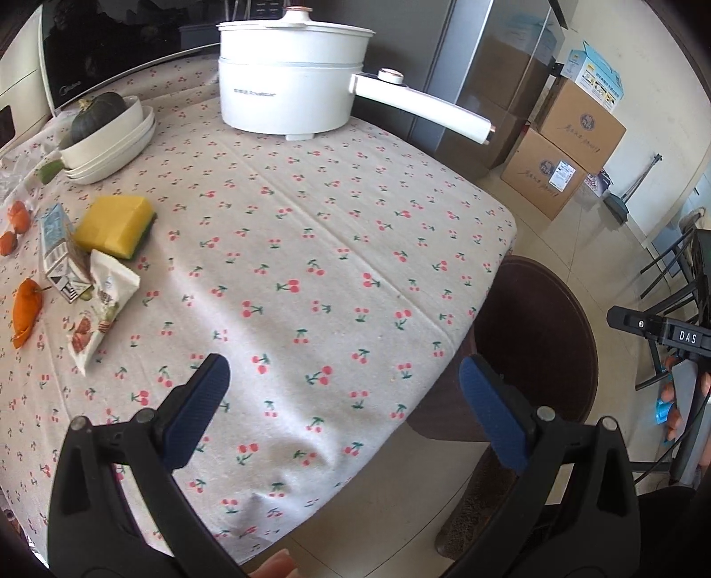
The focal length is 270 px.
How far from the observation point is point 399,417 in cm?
16.5

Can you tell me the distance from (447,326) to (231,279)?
0.589 feet

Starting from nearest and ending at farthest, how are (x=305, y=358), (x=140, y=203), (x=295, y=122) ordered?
(x=305, y=358), (x=140, y=203), (x=295, y=122)

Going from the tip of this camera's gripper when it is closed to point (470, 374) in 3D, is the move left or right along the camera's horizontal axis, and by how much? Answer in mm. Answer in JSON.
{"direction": "right", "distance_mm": 50}

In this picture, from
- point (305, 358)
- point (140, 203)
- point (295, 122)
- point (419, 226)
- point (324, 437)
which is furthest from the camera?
point (295, 122)

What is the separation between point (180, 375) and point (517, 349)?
1.678ft

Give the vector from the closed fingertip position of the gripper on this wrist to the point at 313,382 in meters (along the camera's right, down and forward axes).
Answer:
(-0.020, 0.033, 0.040)

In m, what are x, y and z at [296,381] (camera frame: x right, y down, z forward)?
(-0.031, 0.067, 0.169)

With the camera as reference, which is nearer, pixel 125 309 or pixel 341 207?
pixel 125 309

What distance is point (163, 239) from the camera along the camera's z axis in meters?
0.218

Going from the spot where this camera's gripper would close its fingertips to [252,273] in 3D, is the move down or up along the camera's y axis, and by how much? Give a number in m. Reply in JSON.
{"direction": "up", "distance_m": 0.040}

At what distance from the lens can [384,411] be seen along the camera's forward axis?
166 mm

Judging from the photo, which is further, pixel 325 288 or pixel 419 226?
pixel 419 226

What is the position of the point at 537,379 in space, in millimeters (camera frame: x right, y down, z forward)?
(341, 177, 370)

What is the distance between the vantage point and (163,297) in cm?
19.7

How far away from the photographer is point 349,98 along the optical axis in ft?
1.136

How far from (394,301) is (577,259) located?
1.187 meters

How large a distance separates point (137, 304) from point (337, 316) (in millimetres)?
175

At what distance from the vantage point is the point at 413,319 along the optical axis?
0.692 feet

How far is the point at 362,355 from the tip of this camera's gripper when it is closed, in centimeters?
6.1

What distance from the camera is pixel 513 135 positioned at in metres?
0.875

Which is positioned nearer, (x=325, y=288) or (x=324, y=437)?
(x=324, y=437)

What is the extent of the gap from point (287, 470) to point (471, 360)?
0.126 metres

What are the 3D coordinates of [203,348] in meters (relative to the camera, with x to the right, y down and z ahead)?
(-0.105, 0.052, 0.181)

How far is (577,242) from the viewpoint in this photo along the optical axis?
943 mm

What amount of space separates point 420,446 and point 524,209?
39.61 inches

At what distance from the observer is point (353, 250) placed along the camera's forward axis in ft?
0.800
